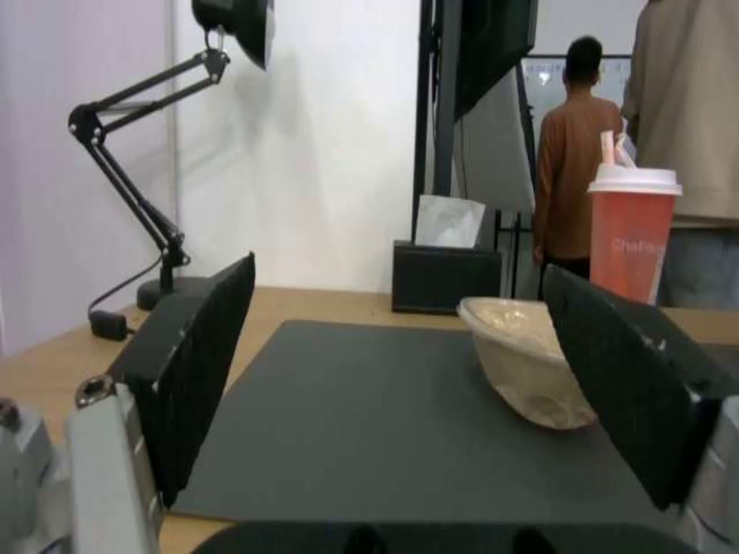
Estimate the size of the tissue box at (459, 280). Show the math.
Physical size ≈ 19.3 cm
Endpoints: (393, 276), (499, 283)
Size in pixels = √((499 − 393)² + (283 − 276)²) = 106 px
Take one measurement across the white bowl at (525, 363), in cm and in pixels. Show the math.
Physical size ≈ 15.9 cm
Endpoints: (496, 298), (555, 428)
Size in pixels = √((555 − 496)² + (428 − 298)²) = 143 px
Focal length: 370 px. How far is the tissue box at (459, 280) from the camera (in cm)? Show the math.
Distance from the camera = focal length × physical size ÷ size in pixels = 370 × 19.3 ÷ 106 = 67.4 cm
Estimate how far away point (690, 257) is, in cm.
97.8
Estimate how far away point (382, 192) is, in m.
0.825
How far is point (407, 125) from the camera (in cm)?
81.2
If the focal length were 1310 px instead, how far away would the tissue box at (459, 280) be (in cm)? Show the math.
Distance from the camera = focal length × physical size ÷ size in pixels = 1310 × 19.3 ÷ 106 = 238.5 cm
